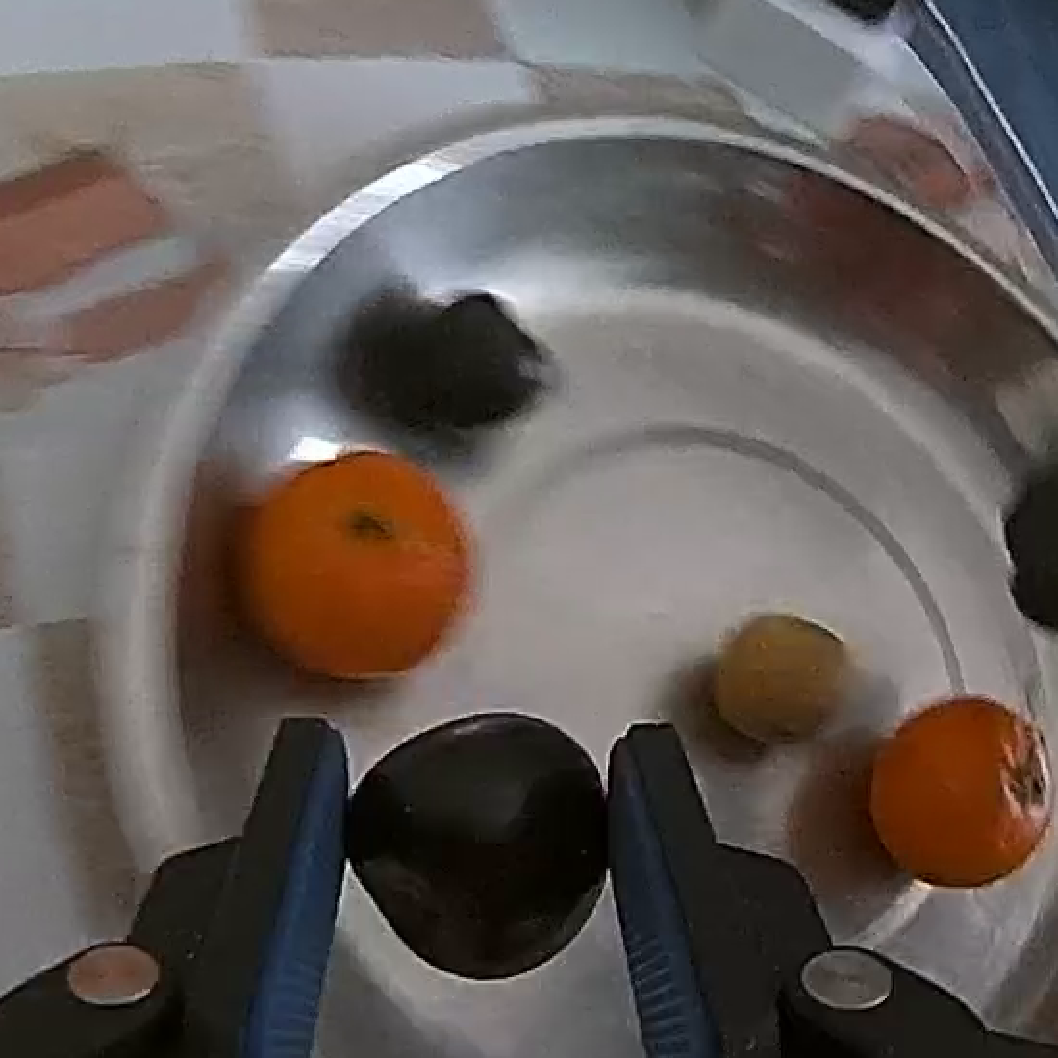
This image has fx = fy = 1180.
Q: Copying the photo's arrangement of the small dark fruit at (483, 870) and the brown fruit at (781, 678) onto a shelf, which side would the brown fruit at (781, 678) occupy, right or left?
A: Right.
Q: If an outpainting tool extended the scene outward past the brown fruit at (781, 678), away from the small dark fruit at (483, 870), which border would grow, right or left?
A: Right.
